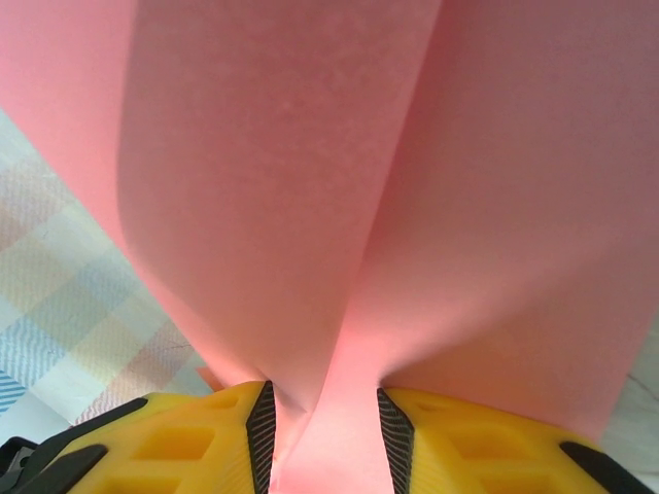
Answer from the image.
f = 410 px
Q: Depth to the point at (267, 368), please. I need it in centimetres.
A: 9.3 centimetres
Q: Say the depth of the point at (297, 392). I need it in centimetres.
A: 9.5 centimetres
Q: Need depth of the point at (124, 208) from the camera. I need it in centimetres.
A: 8.5 centimetres
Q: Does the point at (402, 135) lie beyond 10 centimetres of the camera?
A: no
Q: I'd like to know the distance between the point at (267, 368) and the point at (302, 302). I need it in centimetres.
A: 2.7 centimetres
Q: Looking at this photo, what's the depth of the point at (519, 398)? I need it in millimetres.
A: 67 millimetres
